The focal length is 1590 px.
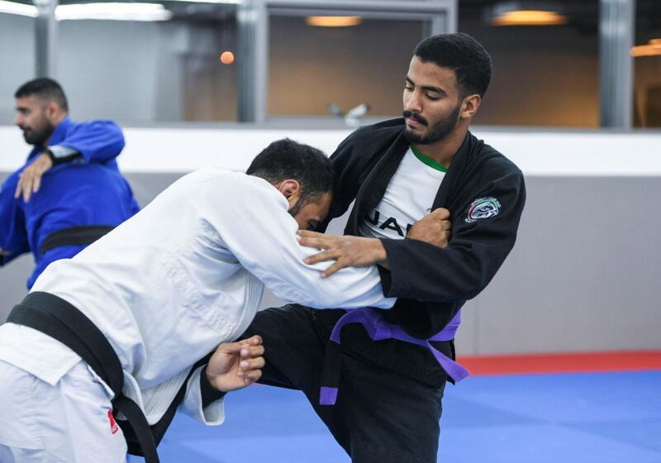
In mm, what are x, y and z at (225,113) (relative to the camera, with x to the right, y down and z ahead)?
(-704, -793, 10675)

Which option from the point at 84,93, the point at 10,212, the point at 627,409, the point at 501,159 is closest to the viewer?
the point at 501,159

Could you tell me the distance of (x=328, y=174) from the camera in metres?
3.86

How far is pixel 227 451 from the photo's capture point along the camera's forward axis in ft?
22.1

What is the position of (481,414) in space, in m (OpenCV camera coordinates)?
(0.76, 0.92, 7.94)

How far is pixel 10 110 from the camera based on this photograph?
32.6 ft

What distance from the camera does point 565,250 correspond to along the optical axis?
10753mm

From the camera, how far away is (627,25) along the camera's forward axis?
38.0ft

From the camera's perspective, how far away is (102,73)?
10205 millimetres

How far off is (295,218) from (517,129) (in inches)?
293

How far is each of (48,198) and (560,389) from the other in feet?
12.0

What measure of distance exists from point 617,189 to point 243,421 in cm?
420

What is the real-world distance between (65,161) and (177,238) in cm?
332

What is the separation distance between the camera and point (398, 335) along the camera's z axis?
403cm

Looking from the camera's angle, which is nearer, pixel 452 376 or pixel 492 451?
pixel 452 376

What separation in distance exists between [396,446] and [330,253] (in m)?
0.74

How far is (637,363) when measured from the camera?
1039 centimetres

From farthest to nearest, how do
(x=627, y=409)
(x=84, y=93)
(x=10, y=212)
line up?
(x=84, y=93) > (x=627, y=409) > (x=10, y=212)

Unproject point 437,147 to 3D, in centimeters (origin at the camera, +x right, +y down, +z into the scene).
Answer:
(28, -22, 417)

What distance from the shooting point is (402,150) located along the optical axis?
428cm

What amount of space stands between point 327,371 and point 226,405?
4197 millimetres

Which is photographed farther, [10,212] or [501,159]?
[10,212]
